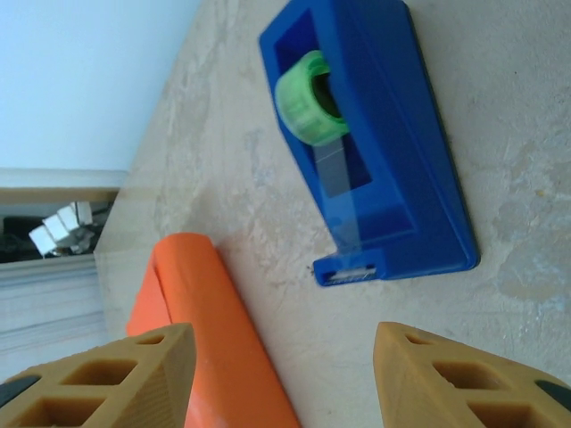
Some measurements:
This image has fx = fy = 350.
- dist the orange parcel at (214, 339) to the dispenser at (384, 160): 22.0 cm
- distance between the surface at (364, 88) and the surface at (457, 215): 7.5 cm
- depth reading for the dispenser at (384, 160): 15.3 cm
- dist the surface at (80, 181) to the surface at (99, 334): 39.5 cm
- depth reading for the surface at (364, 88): 15.4 cm
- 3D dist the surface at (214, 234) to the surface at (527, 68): 31.3 cm
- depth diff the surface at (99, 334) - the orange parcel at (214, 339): 55.4 cm
